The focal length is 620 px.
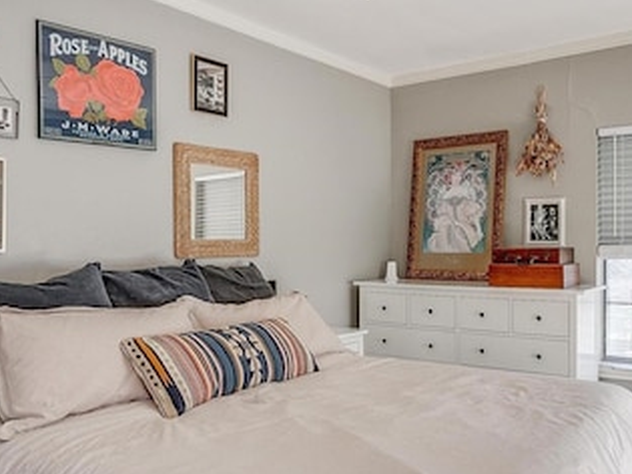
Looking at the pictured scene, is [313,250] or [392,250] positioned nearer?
[313,250]

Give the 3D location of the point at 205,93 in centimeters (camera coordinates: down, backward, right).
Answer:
(-79, -346, -60)

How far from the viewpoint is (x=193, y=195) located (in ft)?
11.1

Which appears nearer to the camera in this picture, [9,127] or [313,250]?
[9,127]

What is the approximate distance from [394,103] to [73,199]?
2.83 metres

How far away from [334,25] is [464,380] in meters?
2.33

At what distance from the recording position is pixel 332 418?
191 centimetres

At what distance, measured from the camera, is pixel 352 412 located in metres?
1.98

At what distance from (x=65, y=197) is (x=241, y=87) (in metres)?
1.30

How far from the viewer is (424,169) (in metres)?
4.70

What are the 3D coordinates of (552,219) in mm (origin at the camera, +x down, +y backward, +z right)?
(-113, -4141, 1605)

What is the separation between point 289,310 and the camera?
9.38 ft

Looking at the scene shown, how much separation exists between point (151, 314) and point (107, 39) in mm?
1432

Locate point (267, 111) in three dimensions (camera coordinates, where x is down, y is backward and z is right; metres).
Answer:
(-0.77, -3.86, -0.29)

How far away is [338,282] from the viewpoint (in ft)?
14.3

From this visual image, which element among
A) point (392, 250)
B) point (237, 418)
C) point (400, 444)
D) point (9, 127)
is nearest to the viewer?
point (400, 444)

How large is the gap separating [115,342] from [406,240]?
3050 mm

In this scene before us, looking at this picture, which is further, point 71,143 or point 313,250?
point 313,250

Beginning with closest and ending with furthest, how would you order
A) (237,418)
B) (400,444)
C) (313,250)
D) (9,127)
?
1. (400,444)
2. (237,418)
3. (9,127)
4. (313,250)

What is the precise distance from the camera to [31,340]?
79.7 inches

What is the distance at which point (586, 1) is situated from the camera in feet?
11.0

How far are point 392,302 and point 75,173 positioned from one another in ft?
7.48

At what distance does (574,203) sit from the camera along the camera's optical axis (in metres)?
4.08
